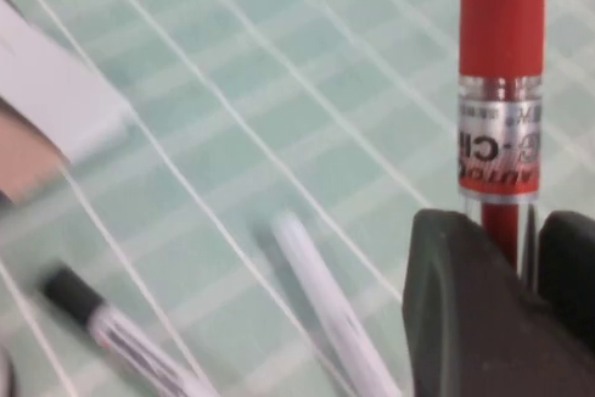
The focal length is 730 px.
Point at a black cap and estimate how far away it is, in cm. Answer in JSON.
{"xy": [65, 290], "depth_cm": 31.8}
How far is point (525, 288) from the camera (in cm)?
8.8
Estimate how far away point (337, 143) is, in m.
0.39
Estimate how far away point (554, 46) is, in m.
0.45
